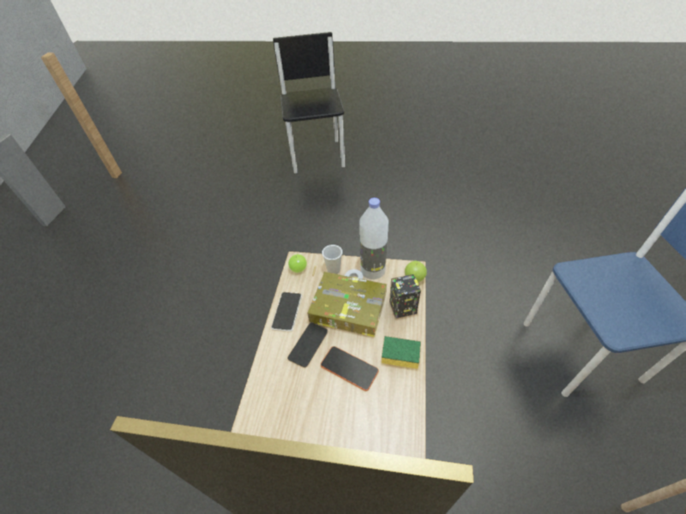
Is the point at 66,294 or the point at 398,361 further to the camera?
the point at 66,294

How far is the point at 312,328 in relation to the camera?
1.197 m

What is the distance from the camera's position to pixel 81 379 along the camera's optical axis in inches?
76.20

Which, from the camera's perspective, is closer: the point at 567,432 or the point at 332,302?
the point at 332,302

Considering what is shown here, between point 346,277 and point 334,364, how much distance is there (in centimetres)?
29.3

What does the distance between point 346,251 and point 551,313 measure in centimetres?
120.8

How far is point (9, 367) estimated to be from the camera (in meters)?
2.000

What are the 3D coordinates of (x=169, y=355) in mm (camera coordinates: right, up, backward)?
(-904, -511, -2004)

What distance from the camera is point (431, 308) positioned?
2.121 meters

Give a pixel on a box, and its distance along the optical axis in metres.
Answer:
[405,295], 1.134 metres

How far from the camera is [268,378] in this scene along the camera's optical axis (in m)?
1.102

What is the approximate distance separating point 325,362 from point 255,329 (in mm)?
1058

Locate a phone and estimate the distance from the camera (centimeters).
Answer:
[307,344], 116.0 centimeters

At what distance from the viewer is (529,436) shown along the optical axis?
1660mm

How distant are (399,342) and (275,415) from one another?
0.396m

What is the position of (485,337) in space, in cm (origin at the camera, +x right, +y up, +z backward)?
(73.7, -41.8, -198.6)

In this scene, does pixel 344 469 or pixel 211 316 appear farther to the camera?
pixel 211 316

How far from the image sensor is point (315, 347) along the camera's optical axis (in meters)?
1.153

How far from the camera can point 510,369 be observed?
186.5 centimetres
